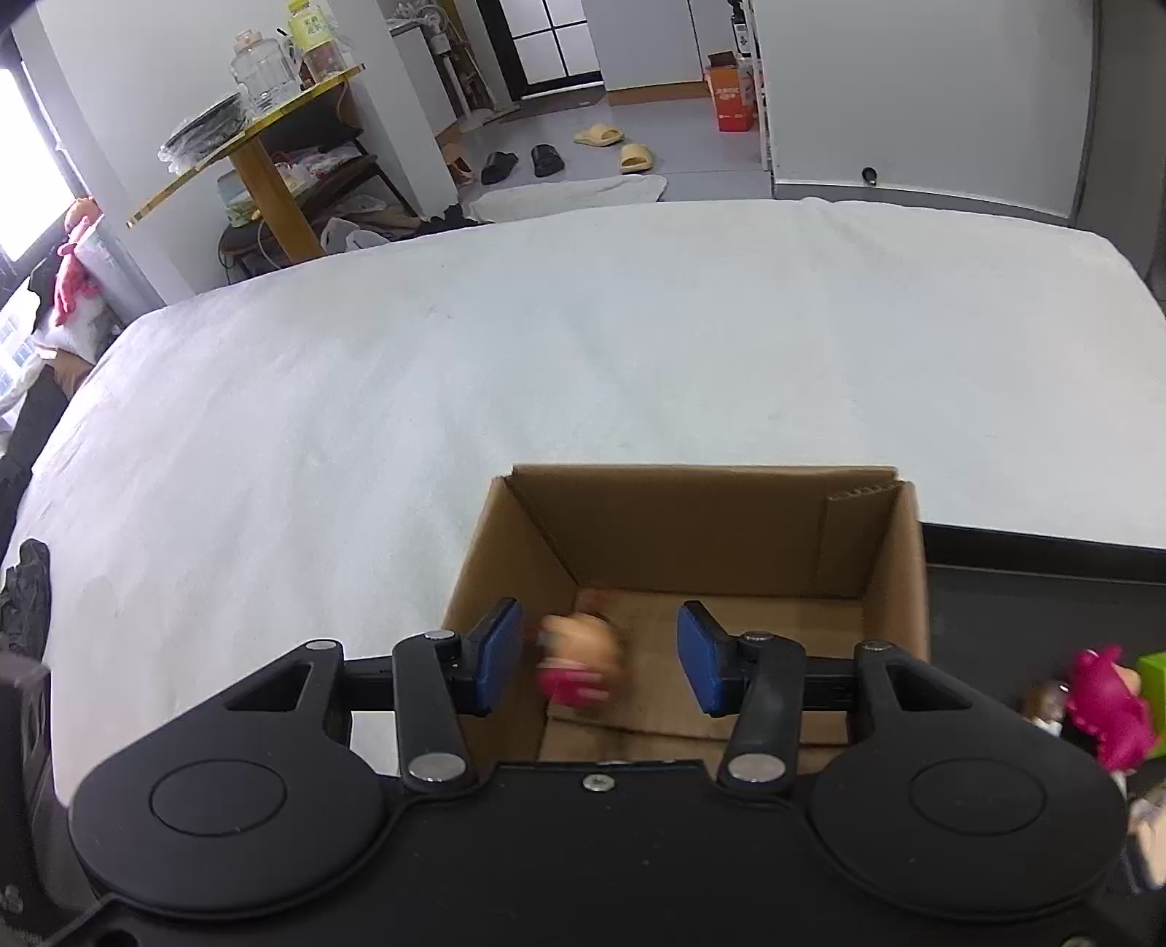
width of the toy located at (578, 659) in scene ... 3.1 centimetres
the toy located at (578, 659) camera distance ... 19.3 centimetres
